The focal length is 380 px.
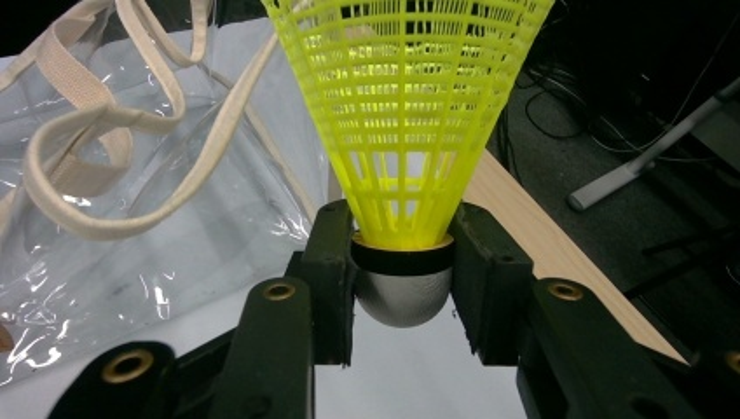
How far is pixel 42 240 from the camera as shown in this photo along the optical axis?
28.3cm

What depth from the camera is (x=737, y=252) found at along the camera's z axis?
0.74 meters

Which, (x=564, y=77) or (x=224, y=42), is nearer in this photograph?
(x=224, y=42)

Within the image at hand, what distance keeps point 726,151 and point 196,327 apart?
153.6cm

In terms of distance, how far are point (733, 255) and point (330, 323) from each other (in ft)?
3.23

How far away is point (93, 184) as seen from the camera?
19.4 cm

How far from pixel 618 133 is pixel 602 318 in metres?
1.77

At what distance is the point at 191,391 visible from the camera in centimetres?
6.2

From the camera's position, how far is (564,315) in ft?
0.21

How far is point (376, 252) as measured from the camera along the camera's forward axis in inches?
3.36

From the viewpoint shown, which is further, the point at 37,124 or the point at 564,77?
the point at 564,77

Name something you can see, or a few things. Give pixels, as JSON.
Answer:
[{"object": "shuttlecock", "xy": [405, 131]}, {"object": "bag", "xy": [131, 217]}]

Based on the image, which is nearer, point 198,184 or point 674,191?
point 198,184

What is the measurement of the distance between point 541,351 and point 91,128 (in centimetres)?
19.6

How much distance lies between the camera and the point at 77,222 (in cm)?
11.3

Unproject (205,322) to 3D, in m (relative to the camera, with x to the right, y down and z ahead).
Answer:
(-0.119, 0.082, 0.273)

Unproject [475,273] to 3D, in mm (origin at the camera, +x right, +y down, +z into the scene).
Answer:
(22, 13, 79)

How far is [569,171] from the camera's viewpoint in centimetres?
137.0
